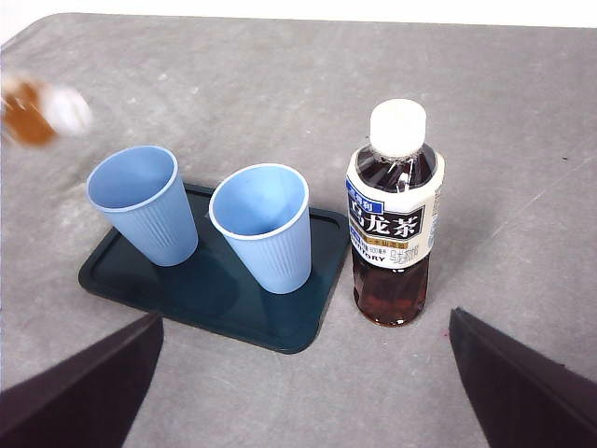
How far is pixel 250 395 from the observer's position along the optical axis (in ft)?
1.161

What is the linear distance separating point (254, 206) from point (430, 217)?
7.01 inches

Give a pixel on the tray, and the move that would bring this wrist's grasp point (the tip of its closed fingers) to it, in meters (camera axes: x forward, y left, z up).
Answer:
(122, 281), offset (0.314, 0.191, -0.031)

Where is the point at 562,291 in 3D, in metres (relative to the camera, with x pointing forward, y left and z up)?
(0.374, -0.227, -0.061)

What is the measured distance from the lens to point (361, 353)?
0.365m

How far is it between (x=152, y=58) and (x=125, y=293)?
464 mm

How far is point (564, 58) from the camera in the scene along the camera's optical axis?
0.575 metres

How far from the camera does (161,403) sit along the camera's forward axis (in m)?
0.359

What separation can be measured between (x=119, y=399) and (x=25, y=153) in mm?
631

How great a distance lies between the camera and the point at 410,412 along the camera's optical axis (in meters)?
0.331

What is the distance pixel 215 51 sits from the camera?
708mm

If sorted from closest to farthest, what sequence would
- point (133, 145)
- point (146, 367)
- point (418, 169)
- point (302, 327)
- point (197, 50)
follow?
point (146, 367) < point (418, 169) < point (302, 327) < point (133, 145) < point (197, 50)

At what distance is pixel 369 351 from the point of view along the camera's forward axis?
1.195 ft

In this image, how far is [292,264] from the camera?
1.197 ft

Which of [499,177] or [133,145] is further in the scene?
[133,145]

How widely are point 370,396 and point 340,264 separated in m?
0.128

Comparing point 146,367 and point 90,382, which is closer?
point 90,382

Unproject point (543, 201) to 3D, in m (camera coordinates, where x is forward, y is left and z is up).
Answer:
(0.436, -0.245, 0.022)

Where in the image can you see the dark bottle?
(393, 218)
